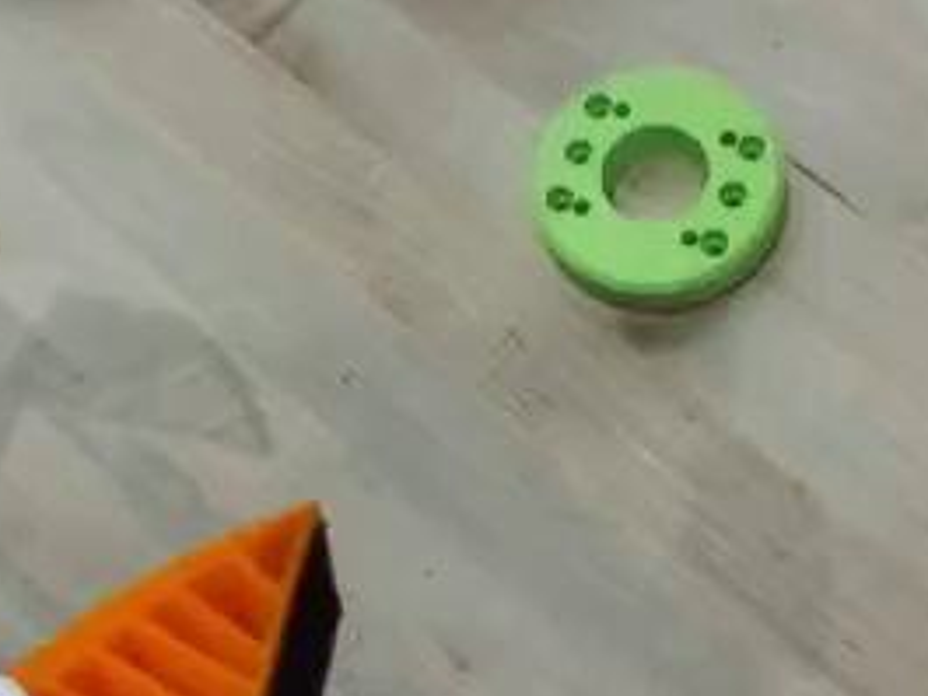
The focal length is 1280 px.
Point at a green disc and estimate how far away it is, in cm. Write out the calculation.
Location: (653, 264)
Edges: (534, 192), (786, 192)
Size in pixels = 786 - 534 = 252 px
Actual size ≈ 8.8 cm
Depth = focal length × actual size / size in pixels = 1280 × 8.8 / 252 = 44.7 cm
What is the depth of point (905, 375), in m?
0.44
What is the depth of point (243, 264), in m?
0.48
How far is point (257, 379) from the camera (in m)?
0.46
